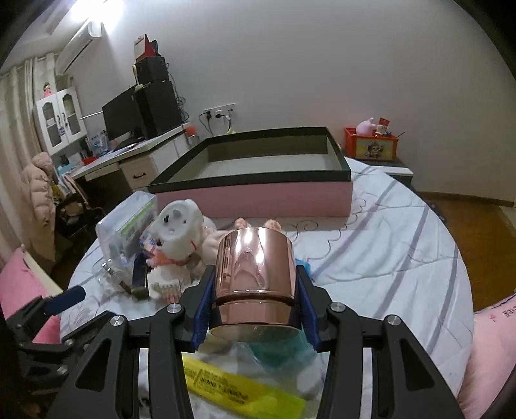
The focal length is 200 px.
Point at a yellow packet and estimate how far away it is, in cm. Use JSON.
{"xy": [224, 383], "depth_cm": 9.4}
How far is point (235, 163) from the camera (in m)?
0.404
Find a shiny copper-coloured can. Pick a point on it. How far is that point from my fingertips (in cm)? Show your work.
Where the fingertips would meet: at (255, 275), depth ~ 12.9 cm
Shiny copper-coloured can: at (255, 272), depth ~ 8.0 cm
Ahead = object depth - fingertip depth = 8.0 - 12.9 = -4.9 cm
Right of the fingertips ~ -0.1 cm
Down from the fingertips ~ -1.5 cm
Total distance = sqrt(ahead**2 + right**2 + down**2) = sqrt((-4.9)**2 + (-0.1)**2 + (-1.5)**2) = 5.1 cm
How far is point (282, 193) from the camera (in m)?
0.221
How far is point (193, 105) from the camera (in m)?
1.243
